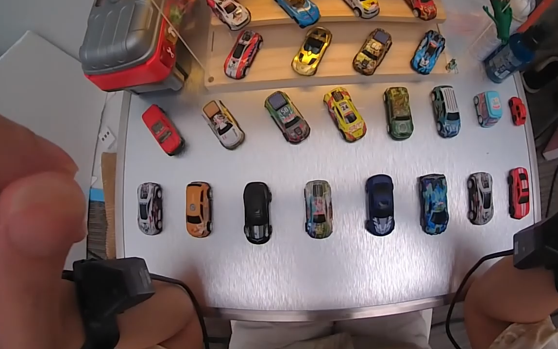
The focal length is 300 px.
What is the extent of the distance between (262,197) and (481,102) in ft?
0.99

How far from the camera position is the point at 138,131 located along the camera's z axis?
38.0 cm

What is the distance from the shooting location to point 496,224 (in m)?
0.32

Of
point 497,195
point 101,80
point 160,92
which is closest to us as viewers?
point 101,80

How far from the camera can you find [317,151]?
347 mm

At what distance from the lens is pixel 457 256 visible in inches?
12.48

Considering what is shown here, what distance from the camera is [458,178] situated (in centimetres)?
32.5

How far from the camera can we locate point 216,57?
36.0 cm

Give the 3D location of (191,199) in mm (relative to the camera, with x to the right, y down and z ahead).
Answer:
(-101, 30, 335)

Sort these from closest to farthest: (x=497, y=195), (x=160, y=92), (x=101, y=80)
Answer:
(x=101, y=80), (x=497, y=195), (x=160, y=92)

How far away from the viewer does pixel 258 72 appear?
13.80 inches

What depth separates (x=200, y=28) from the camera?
365mm

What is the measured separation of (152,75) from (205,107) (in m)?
0.08

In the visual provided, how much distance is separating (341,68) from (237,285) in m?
0.29

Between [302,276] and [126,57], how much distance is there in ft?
1.01

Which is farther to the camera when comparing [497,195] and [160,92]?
[160,92]

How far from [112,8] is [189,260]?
31.1cm

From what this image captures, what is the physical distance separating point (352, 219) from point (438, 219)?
0.339ft

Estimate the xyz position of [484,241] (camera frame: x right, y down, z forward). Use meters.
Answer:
(0.263, 0.097, 0.314)

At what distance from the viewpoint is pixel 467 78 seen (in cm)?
33.4

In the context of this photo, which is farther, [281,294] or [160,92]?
[160,92]

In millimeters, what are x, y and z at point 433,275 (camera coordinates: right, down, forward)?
(187, 131, 319)
